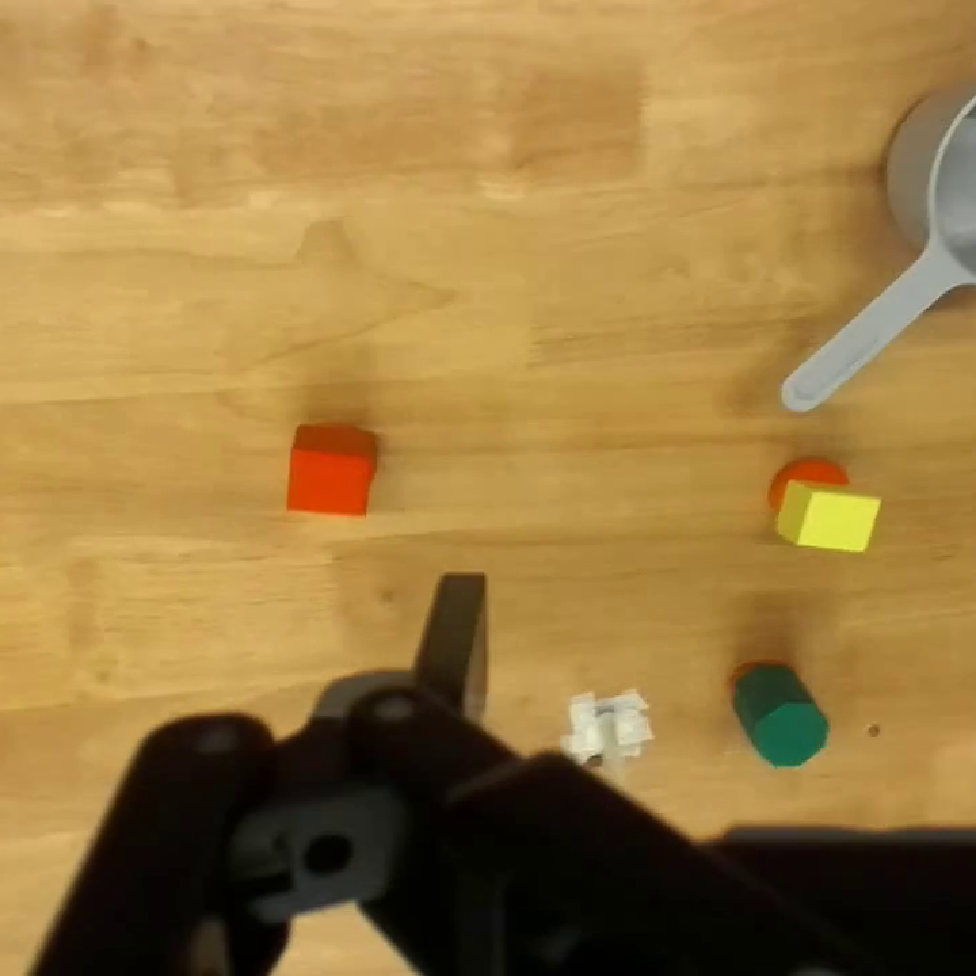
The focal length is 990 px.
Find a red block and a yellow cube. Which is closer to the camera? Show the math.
Red block: pixel (334, 456), depth ≈ 40.7 cm
Yellow cube: pixel (827, 517), depth ≈ 45.7 cm
Compare the depths: 40.7 < 45.7
Answer: red block
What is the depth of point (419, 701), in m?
0.116
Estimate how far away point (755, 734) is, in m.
0.489
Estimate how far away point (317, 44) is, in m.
0.388
